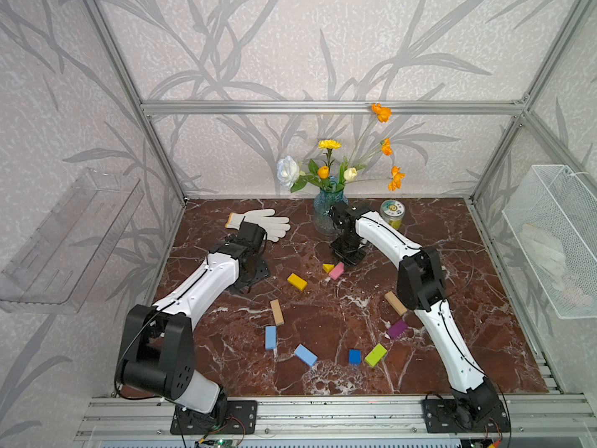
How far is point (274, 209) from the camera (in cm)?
119.5
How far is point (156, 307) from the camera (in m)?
0.471
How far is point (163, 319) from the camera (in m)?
0.468
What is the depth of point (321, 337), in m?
0.886
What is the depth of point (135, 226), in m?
0.978
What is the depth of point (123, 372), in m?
0.450
